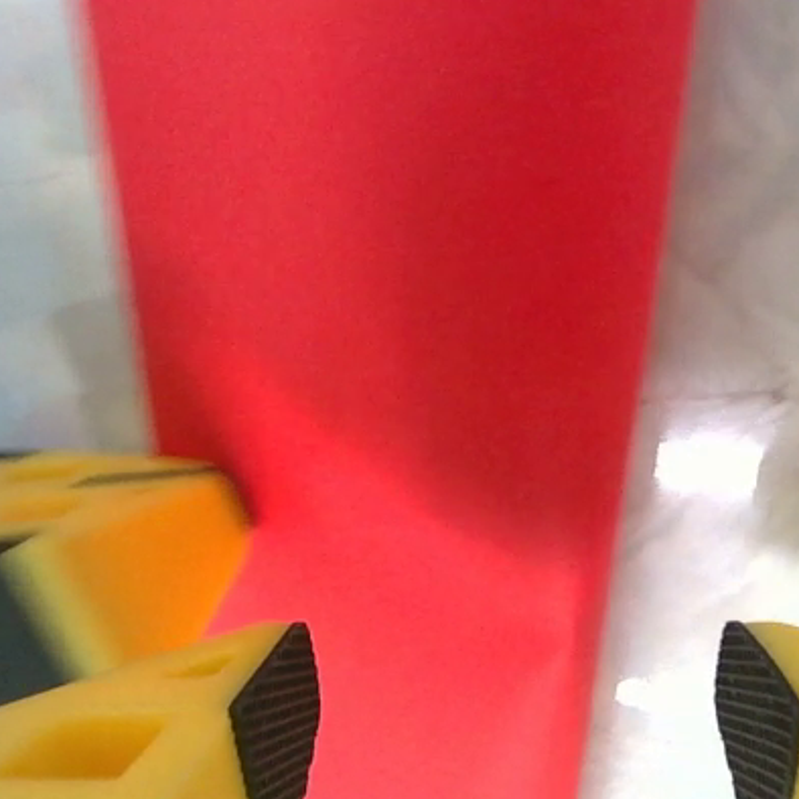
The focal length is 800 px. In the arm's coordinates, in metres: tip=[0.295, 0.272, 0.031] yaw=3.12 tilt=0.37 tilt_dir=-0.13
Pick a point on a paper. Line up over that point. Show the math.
Paper: at (392, 240)
Where the gripper would land: (578, 539)
Gap right in the image ≈ -0.027 m
Gap up in the image ≈ 0.042 m
Image right, in the arm's axes = (cos(yaw), sin(yaw)) = (cos(3.12), sin(3.12)) = (-1.000, 0.022)
Image up, in the arm's axes = (-sin(yaw), cos(yaw)) = (-0.022, -1.000)
Move = gap right × image right + gap up × image up = -0.027 × (-1.000, 0.022) + 0.042 × (-0.022, -1.000) = (0.026, -0.043) m
Goal = tip + move = (0.295, 0.272) + (0.026, -0.043) = (0.321, 0.229) m
Distance to move = √(0.026² + (-0.043)²) = 0.050 m
Lined up to begin with (within 0.02 m)? 0.050 ≥ 0.02, so no
